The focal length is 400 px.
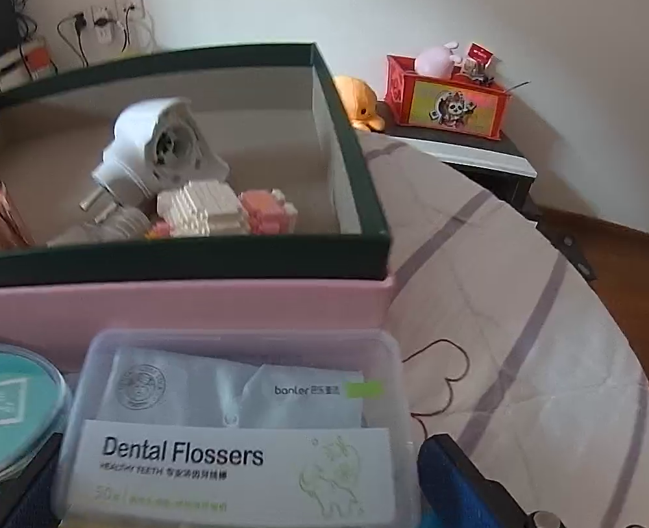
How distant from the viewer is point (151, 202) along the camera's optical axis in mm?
176

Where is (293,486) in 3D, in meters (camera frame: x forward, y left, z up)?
(0.077, 0.005, -0.048)

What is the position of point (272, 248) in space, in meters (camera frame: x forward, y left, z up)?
(0.097, 0.012, 0.004)

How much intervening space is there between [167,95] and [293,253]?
24.5cm

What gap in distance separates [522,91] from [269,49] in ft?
4.15

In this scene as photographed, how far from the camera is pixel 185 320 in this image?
10.6 centimetres

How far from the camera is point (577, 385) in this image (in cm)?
13.4

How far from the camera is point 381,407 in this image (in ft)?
0.30

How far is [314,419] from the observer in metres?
0.09

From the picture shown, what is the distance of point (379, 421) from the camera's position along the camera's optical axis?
90 millimetres

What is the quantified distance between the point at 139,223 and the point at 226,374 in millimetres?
85

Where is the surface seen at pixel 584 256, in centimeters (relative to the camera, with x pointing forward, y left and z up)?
(139.7, -107.8, 7.7)

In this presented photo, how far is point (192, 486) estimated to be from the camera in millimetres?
74

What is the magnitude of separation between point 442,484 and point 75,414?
0.10 meters

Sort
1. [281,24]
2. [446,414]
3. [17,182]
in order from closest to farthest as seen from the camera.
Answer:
[446,414], [17,182], [281,24]

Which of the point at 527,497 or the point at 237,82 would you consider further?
the point at 237,82

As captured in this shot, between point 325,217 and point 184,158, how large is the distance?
2.93 inches

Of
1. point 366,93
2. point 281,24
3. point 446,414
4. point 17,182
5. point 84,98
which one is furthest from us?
point 281,24

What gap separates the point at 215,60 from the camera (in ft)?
0.87

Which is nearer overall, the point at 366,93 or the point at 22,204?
the point at 22,204

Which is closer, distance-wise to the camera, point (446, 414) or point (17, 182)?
point (446, 414)

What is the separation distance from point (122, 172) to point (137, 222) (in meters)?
0.04

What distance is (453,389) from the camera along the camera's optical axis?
131mm
